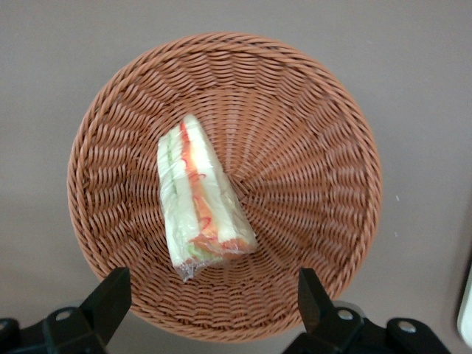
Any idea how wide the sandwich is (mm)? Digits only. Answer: 61
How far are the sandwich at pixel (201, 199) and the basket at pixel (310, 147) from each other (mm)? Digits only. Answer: 145
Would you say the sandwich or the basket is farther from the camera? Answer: basket
